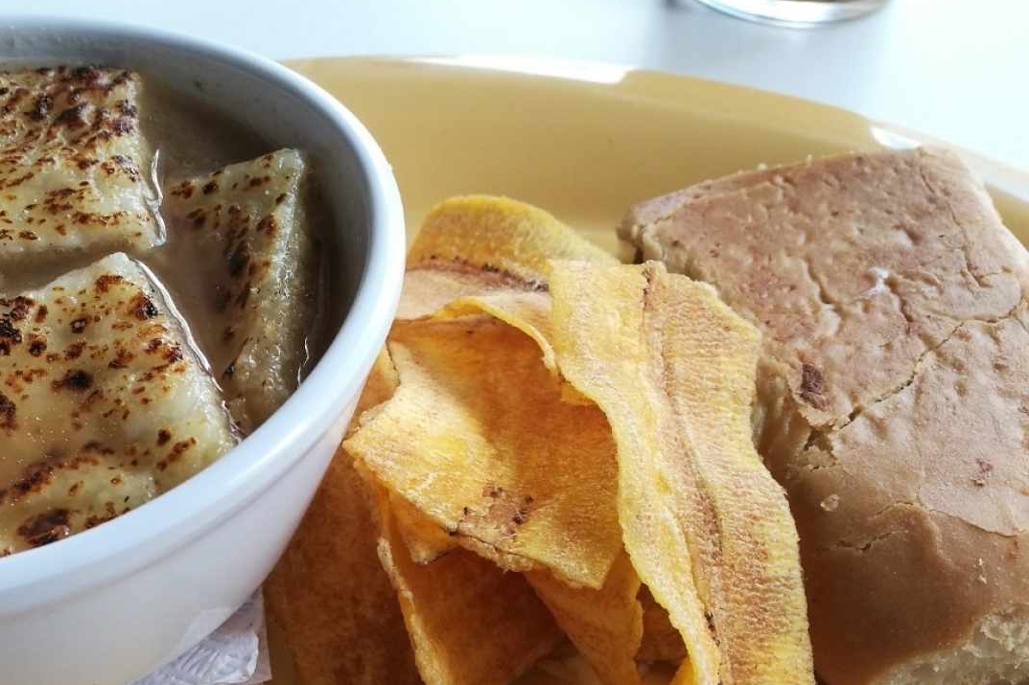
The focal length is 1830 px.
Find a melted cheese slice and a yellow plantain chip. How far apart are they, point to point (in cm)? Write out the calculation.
Melted cheese slice: pixel (253, 274), depth ≈ 33.3 cm
Yellow plantain chip: pixel (704, 548), depth ≈ 34.0 cm
Offset in the image plane ≈ 9.7 cm
Depth offset = 34.0 - 33.3 = 0.7 cm
Distance = sqrt(offset in the image plane^2 + depth offset^2) = sqrt(9.7^2 + 0.7^2) = 9.7 cm
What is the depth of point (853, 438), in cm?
35.7
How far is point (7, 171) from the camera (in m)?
0.348
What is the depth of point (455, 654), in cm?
33.7
